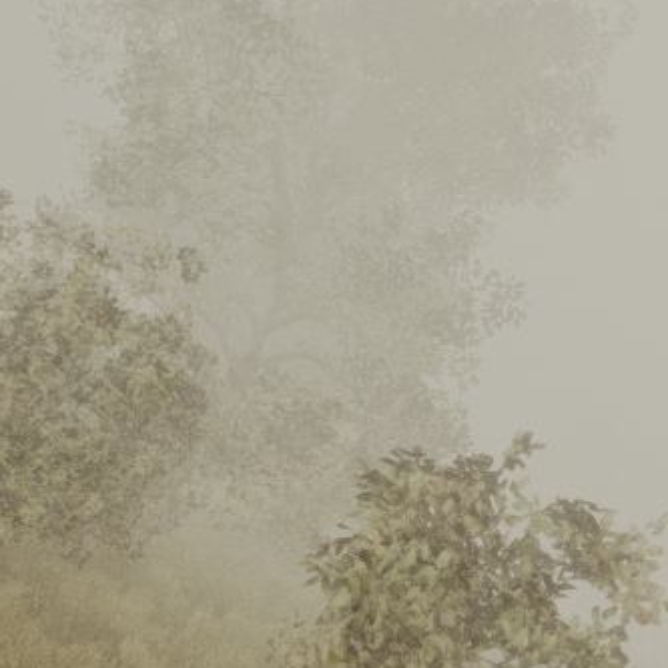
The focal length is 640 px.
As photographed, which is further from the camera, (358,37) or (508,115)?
(358,37)

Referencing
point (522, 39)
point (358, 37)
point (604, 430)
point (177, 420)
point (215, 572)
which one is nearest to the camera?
point (177, 420)

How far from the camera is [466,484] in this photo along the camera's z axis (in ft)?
20.9

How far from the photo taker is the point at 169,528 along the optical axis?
12.5 meters

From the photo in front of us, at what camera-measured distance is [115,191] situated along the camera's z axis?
12.7m

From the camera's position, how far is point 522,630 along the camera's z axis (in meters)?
4.70

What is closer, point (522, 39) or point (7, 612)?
point (7, 612)

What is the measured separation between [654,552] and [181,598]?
6.33m

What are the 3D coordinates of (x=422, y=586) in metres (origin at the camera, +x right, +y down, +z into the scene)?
(0.70, 2.00, 4.80)

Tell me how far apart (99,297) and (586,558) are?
5.44 meters

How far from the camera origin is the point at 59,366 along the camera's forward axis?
7.20 m

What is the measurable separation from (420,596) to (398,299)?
27.6ft

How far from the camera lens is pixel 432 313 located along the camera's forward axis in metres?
12.6

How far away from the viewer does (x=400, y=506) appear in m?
5.63

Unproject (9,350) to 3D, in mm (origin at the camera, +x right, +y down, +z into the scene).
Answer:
(-3539, 231, 7389)

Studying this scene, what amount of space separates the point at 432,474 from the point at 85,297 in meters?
3.95

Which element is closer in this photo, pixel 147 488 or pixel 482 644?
pixel 482 644

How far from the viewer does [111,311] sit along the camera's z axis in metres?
6.87

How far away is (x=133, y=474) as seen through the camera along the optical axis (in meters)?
8.25

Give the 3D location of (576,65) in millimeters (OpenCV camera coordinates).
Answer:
(6753, -7274, 18363)

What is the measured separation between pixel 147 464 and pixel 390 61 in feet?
36.1

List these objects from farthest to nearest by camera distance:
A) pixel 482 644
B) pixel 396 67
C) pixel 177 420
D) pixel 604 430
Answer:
pixel 604 430 > pixel 396 67 > pixel 177 420 > pixel 482 644
